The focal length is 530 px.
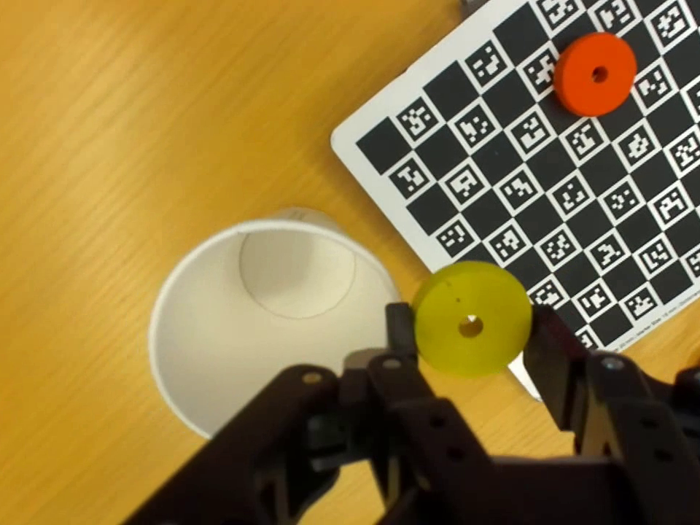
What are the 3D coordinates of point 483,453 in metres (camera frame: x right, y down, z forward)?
(0.022, 0.032, 0.088)

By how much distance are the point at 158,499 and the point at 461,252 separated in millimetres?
213

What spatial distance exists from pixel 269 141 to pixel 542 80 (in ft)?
0.445

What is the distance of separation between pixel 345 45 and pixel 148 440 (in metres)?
0.246

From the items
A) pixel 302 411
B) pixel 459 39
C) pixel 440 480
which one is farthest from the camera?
pixel 459 39

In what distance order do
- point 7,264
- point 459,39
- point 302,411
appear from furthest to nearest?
point 7,264 → point 459,39 → point 302,411

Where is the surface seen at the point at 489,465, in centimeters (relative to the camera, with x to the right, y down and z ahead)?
(2.2, 3.3, 8.4)

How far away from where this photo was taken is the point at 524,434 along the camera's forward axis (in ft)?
1.063

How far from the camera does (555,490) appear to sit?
3.43 inches

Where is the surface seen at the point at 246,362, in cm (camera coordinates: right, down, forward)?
(-4.6, 4.5, 23.9)

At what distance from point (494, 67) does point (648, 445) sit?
0.654ft

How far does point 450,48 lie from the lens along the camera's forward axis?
24.2 centimetres

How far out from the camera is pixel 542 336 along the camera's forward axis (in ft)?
0.492

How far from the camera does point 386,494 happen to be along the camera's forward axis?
0.112 meters

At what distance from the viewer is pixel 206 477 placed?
0.293 ft

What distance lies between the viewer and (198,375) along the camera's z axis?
0.683ft

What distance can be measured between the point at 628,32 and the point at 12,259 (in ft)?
1.067

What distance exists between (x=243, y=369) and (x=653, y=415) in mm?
172

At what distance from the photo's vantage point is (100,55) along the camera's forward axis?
0.849 feet

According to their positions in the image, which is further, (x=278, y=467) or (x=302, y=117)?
(x=302, y=117)

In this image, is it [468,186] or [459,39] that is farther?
[468,186]

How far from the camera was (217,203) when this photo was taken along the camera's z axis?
0.279 meters

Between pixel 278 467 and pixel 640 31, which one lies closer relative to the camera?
pixel 278 467
